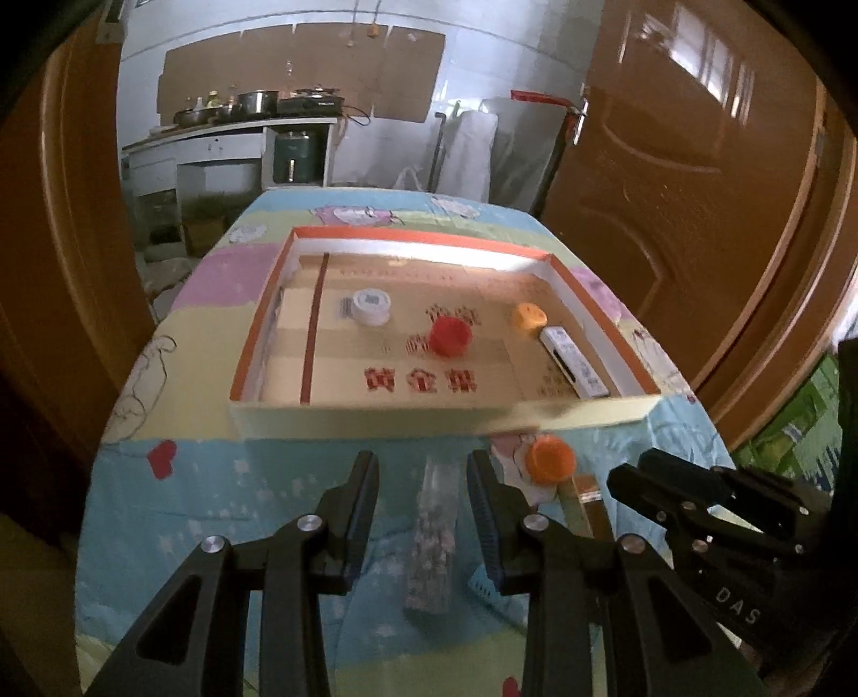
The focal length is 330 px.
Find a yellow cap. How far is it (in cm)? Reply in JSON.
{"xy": [529, 318], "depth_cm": 27.3}
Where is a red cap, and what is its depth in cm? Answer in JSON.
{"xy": [451, 335], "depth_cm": 23.6}
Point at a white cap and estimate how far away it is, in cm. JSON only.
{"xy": [370, 303], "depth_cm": 23.9}
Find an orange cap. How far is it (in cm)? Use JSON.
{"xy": [549, 460], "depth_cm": 18.2}
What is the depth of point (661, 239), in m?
0.550
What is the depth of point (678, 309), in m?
0.526
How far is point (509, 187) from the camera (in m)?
1.411
